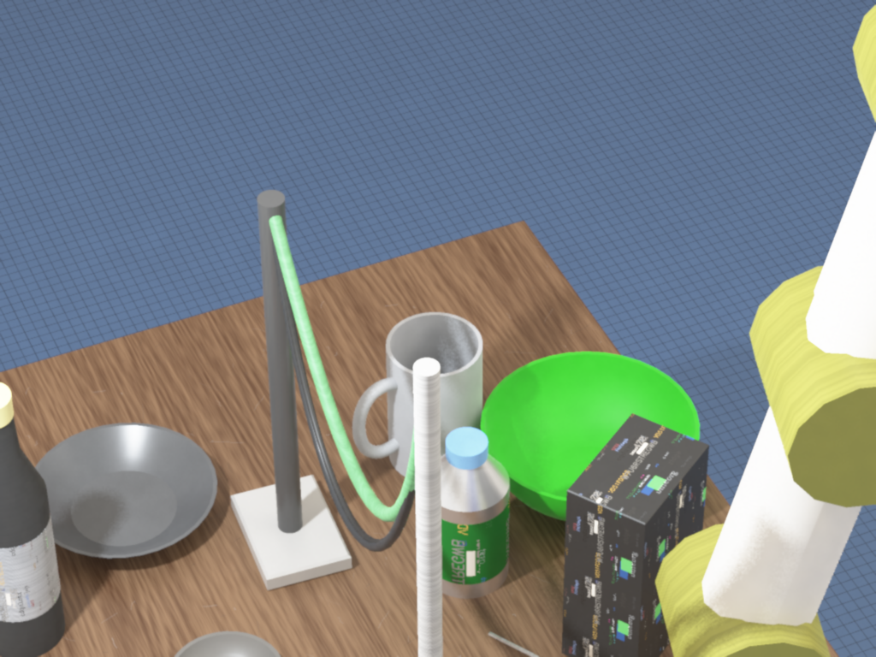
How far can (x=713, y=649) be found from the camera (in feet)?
6.051

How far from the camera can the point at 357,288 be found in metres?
2.390

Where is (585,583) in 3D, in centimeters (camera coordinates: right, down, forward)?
(10.3, 17.7, 203.0)

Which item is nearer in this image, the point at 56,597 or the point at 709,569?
the point at 709,569

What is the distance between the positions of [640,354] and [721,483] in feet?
0.716

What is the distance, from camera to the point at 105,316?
3320 millimetres

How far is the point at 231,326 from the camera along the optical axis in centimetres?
235.7

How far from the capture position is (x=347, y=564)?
215.0 centimetres

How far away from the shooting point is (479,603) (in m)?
2.130

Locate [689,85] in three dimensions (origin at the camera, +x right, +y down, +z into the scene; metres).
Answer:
(0.314, -0.303, 3.634)

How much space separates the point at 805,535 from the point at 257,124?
1.879m

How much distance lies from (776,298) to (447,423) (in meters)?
0.486

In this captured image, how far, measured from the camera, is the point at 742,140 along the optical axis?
11.648 ft

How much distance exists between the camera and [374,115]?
11.786ft

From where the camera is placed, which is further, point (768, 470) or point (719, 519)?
point (719, 519)

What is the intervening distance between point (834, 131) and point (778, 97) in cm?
9.2

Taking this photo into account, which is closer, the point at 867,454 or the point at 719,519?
the point at 867,454
